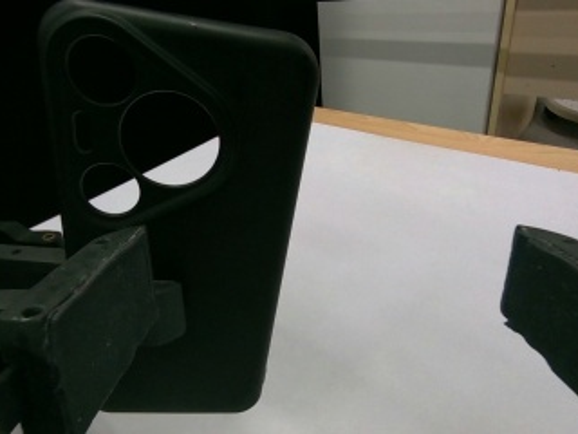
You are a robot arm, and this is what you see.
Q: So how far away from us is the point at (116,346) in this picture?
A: 7.8 cm
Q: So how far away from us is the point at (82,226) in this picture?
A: 12.5 cm
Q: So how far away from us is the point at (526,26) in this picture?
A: 119.6 cm
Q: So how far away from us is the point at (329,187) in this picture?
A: 40.8 cm
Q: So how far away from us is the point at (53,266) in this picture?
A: 15.7 cm
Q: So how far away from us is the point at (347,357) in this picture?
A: 23.9 cm
